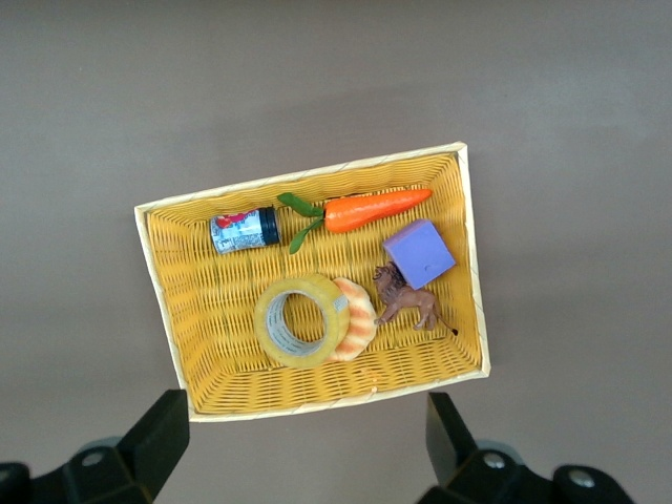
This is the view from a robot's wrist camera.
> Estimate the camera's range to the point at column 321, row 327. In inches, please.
21.8 in.
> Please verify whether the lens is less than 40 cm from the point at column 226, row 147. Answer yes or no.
No.
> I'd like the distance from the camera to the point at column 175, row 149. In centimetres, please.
52.0 cm.
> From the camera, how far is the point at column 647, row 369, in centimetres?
56.7 cm.
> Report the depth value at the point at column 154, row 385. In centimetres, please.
56.4 cm.
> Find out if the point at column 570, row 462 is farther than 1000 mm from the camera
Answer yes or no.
No.
